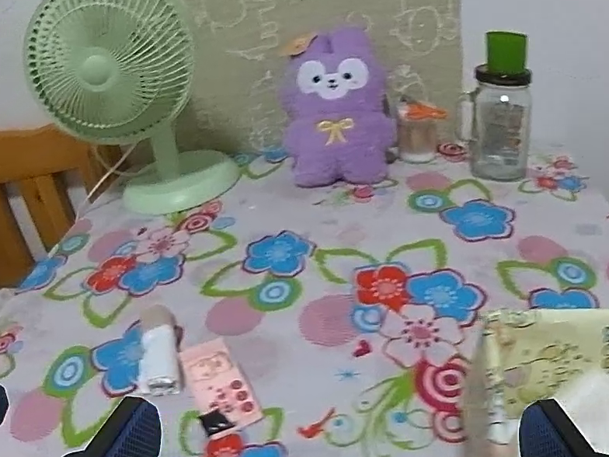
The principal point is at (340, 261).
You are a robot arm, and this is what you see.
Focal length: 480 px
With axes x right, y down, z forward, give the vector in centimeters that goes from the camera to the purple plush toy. (0.2, -17.3, 57.0)
